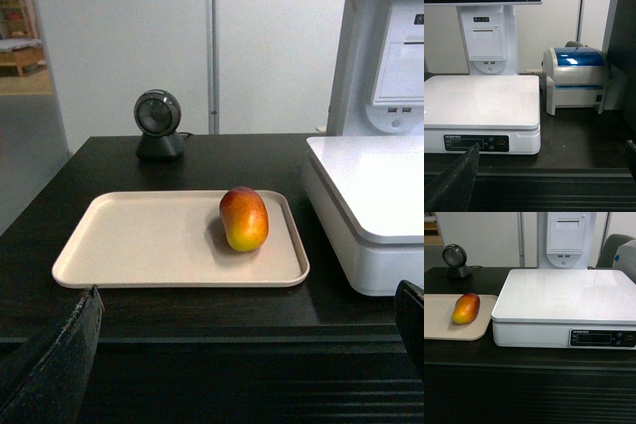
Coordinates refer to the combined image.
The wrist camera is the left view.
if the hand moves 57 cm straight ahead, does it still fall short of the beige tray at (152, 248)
No.
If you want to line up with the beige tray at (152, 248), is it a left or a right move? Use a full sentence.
To grasp the beige tray at (152, 248), the jaws have to slide left.
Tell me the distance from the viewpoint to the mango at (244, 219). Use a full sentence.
From where the picture was taken, the mango at (244, 219) is about 44.3 cm away.
